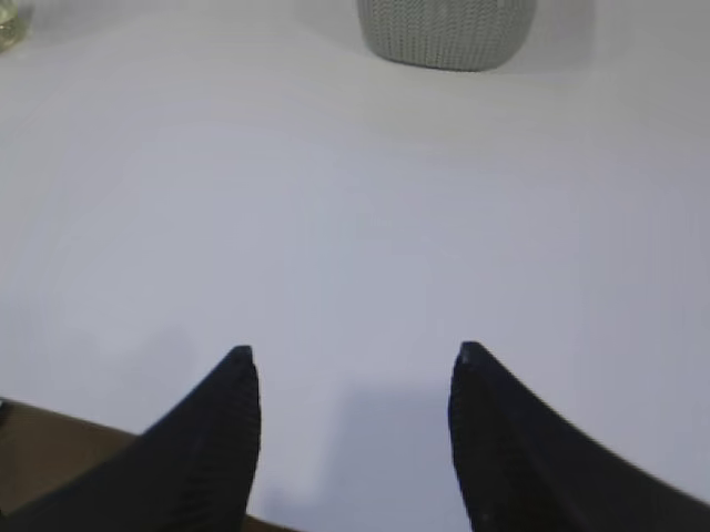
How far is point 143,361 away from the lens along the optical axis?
1.118 ft

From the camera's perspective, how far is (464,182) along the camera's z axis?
1.340ft

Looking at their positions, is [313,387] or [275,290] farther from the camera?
[275,290]

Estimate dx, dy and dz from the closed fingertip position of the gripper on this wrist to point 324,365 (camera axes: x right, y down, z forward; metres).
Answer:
(-0.019, 0.049, 0.216)

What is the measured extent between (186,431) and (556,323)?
1.004 ft

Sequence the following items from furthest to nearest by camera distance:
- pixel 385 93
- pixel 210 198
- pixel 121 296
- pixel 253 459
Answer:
pixel 385 93 → pixel 210 198 → pixel 121 296 → pixel 253 459

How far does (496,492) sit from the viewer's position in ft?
0.29

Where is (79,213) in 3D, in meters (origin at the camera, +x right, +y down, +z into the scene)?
(-0.204, -0.023, 0.402)

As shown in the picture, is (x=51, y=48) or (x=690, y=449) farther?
(x=51, y=48)

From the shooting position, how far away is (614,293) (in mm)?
358

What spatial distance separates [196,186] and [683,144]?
1.223 feet

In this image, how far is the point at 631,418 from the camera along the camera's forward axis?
1.035 ft

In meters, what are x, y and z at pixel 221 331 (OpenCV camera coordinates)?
(-0.087, 0.056, 0.350)

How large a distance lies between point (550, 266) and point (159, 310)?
262mm

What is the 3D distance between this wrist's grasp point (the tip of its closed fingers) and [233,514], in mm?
39

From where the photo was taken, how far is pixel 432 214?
39.4cm

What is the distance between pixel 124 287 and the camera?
36.9cm

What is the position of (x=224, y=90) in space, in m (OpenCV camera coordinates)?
(-0.113, -0.132, 0.465)

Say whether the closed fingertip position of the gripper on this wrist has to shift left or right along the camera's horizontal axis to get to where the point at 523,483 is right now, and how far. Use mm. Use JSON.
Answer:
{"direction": "right", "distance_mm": 24}

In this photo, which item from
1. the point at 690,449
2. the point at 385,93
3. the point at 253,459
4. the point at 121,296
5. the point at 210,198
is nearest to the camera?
the point at 253,459

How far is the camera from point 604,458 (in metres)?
0.07

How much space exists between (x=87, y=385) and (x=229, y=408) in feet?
0.94

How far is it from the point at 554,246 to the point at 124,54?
40.2 centimetres

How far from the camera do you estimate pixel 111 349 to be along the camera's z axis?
1.135 ft

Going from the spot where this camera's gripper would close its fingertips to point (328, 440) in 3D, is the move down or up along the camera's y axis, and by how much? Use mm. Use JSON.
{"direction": "down", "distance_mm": 87}

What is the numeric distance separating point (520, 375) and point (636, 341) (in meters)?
0.08

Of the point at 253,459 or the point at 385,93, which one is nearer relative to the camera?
the point at 253,459
